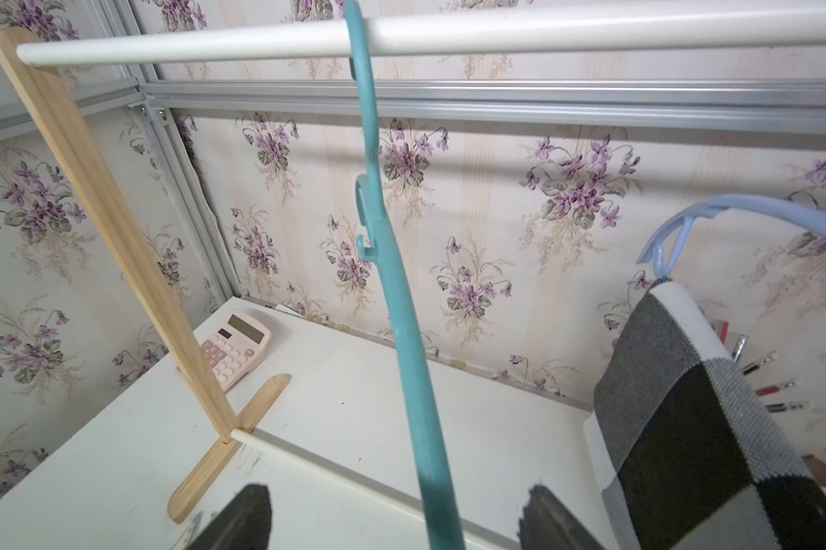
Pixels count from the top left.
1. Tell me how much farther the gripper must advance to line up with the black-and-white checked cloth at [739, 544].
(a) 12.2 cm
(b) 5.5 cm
(b) 5.5 cm
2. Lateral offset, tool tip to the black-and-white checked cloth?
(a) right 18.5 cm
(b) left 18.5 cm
(a) right 18.5 cm
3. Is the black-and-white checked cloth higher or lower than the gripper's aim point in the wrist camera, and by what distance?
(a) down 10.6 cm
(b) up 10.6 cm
(a) down 10.6 cm
